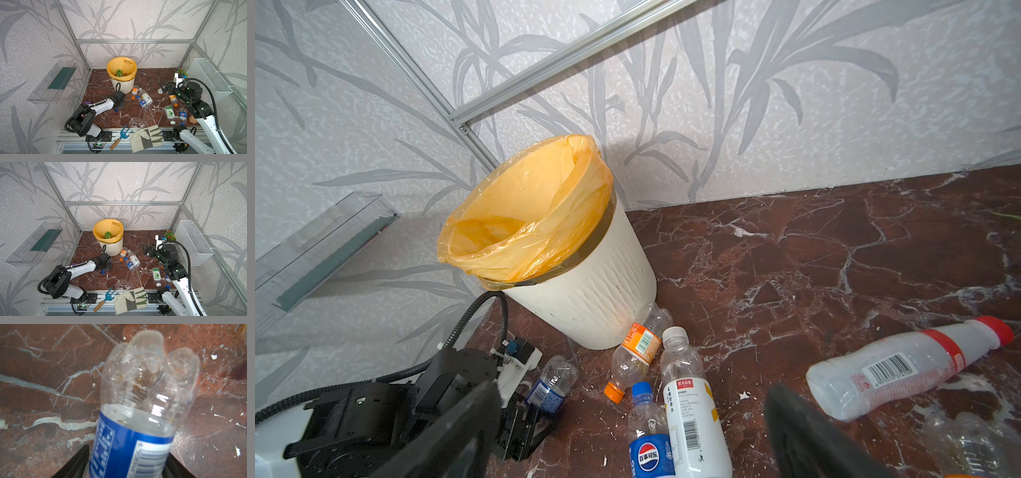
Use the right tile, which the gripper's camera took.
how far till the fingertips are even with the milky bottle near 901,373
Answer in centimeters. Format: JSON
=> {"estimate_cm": 13.3}
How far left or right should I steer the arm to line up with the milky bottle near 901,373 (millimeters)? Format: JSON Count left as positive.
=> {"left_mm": -284}
